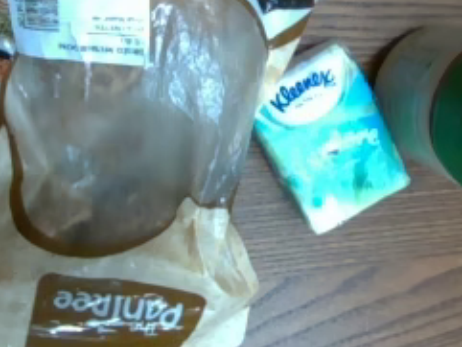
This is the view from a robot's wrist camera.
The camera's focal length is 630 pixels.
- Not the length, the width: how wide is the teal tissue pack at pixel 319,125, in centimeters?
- Approximately 5.3 cm.
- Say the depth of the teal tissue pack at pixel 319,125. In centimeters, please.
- Approximately 27.4 cm.
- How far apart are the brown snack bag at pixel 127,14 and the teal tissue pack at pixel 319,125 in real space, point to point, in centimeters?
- Approximately 9.8 cm.
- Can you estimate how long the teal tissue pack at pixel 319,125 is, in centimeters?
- Approximately 7.4 cm.
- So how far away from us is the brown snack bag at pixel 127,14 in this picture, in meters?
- Approximately 0.220 m.
